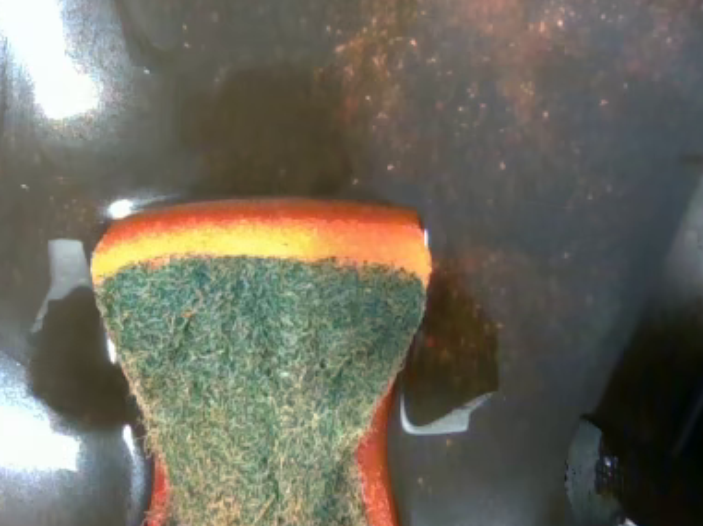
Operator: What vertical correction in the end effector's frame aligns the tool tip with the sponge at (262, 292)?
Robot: 0.025 m up
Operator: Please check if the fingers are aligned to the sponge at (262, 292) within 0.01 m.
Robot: no
